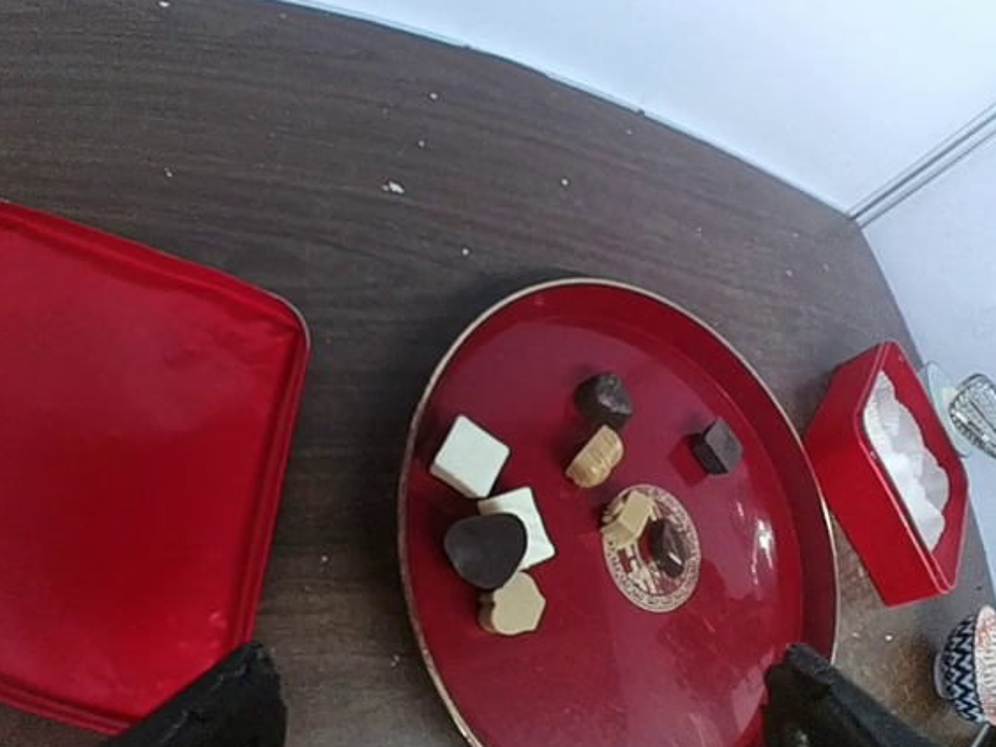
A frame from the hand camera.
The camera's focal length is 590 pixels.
If the white cube at pixel (470, 458) stays put and the red lid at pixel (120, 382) is nudged so they separate, which way is the red lid nudged, left or right, as the camera sees it?
left
Pushing the red lid from its left side in the image, would it travel toward the edge or the middle of the photo?
the middle
